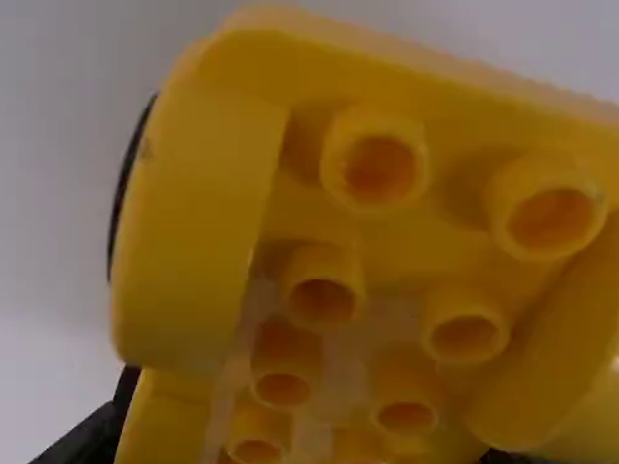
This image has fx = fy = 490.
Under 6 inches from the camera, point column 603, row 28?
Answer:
yep
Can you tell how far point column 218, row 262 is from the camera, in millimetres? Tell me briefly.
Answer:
The camera sees point column 218, row 262 at a depth of 46 millimetres.
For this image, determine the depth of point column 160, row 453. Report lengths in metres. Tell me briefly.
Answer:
The camera sees point column 160, row 453 at a depth of 0.066 metres.
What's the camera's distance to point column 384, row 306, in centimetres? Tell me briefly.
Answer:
Point column 384, row 306 sits 6.1 centimetres from the camera.
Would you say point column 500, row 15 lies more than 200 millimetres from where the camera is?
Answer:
nope
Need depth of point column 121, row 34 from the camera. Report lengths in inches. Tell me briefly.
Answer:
The distance between the lens and point column 121, row 34 is 4.1 inches.
